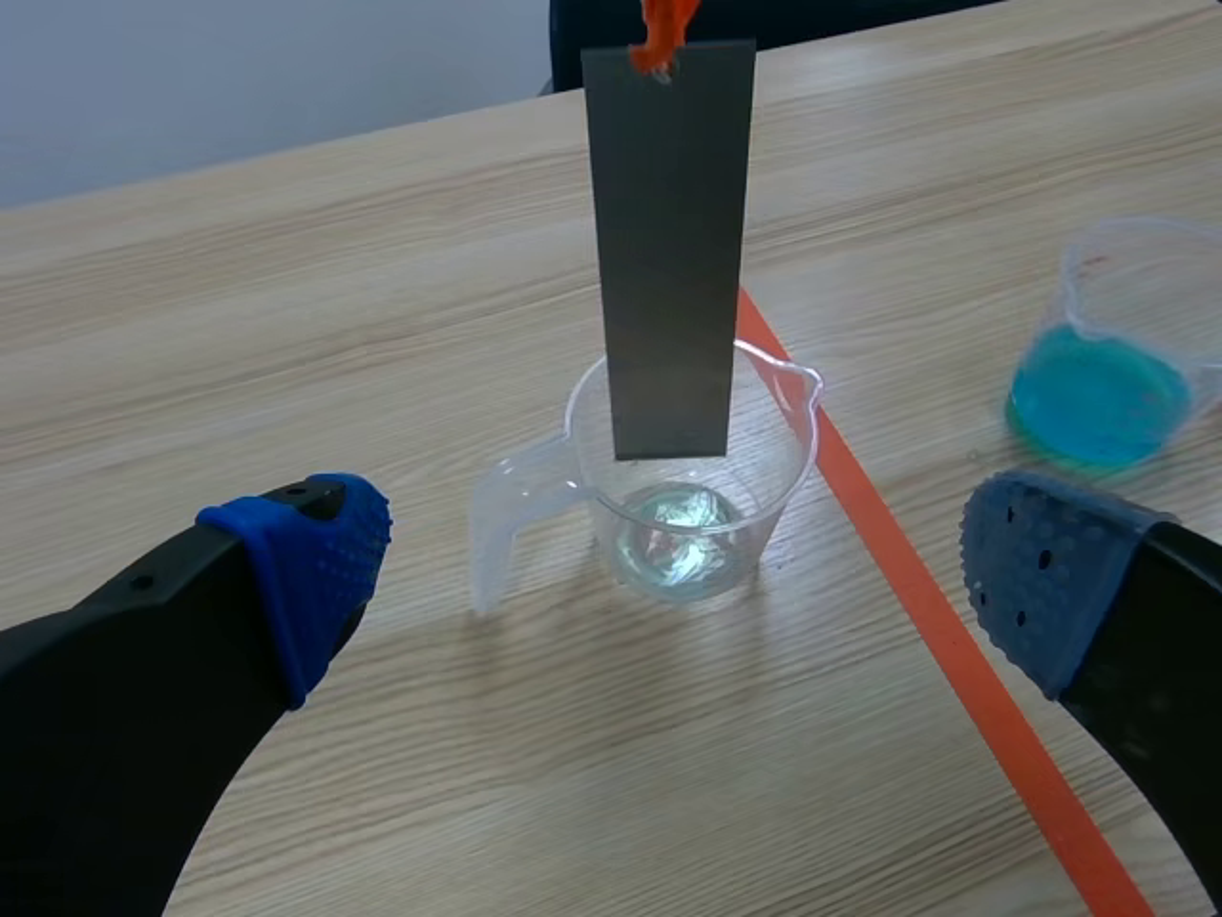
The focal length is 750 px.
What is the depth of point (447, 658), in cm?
32.1
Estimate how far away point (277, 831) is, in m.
0.284
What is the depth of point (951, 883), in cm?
26.9
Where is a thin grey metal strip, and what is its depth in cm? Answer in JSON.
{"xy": [669, 142], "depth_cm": 18.9}
